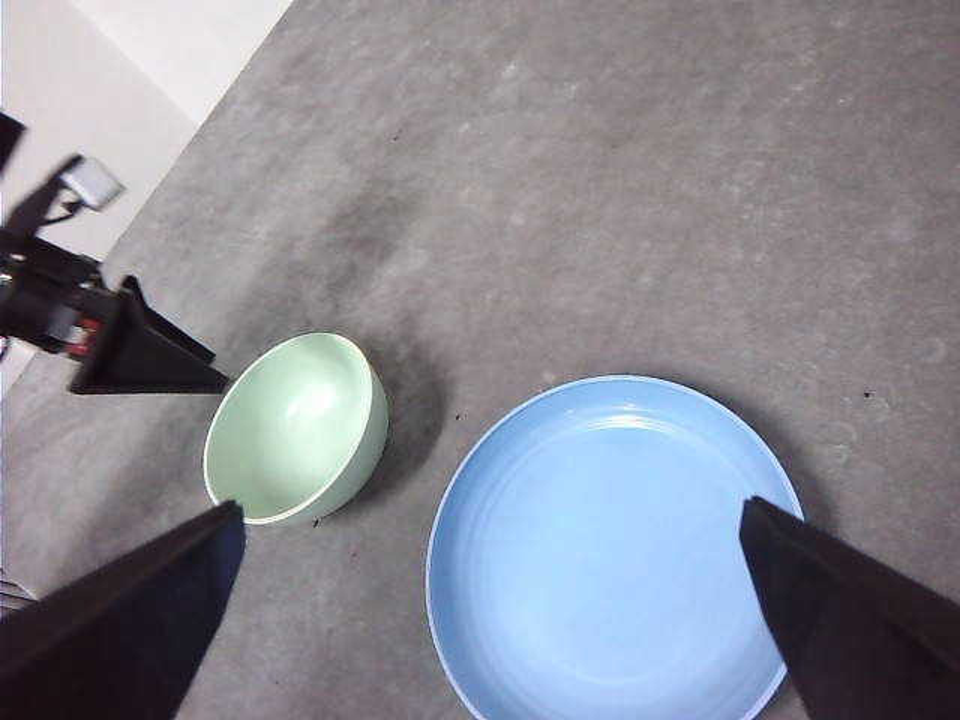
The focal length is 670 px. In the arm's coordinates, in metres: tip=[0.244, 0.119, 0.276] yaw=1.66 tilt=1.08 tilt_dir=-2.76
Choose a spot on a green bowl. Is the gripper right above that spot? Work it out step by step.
Green bowl: at (297, 428)
Spot straight below the gripper: below the picture
Gap right in the picture ≈ -0.282 m
Gap up in the picture ≈ 0.210 m
Picture right, in the arm's axes = (cos(yaw), sin(yaw)) = (cos(1.66), sin(1.66)) = (-0.089, 0.996)
Picture up, in the arm's axes = (-sin(yaw), cos(yaw)) = (-0.996, -0.089)
Move = gap right * picture right + gap up * picture up = -0.282 * (-0.089, 0.996) + 0.210 * (-0.996, -0.089) = (-0.184, -0.300) m
Target = tip + move = (0.244, 0.119) + (-0.184, -0.300) = (0.060, -0.181) m
Length of the move = sqrt((-0.184)^2 + (-0.300)^2) = 0.352 m
Lined up (within 0.02 m)? 0.352 >= 0.02, so no
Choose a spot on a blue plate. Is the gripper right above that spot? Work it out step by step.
Blue plate: at (591, 596)
Spot straight below the gripper: below the picture
Gap right in the picture ≈ -0.065 m
Gap up in the picture ≈ 0.060 m
Picture right, in the arm's axes = (cos(yaw), sin(yaw)) = (cos(1.66), sin(1.66)) = (-0.089, 0.996)
Picture up, in the arm's axes = (-sin(yaw), cos(yaw)) = (-0.996, -0.089)
Move = gap right * picture right + gap up * picture up = -0.065 * (-0.089, 0.996) + 0.060 * (-0.996, -0.089) = (-0.054, -0.070) m
Target = tip + move = (0.244, 0.119) + (-0.054, -0.070) = (0.190, 0.049) m
Length of the move = sqrt((-0.054)^2 + (-0.070)^2) = 0.088 m
Lined up (within 0.02 m)? 0.088 >= 0.02, so no
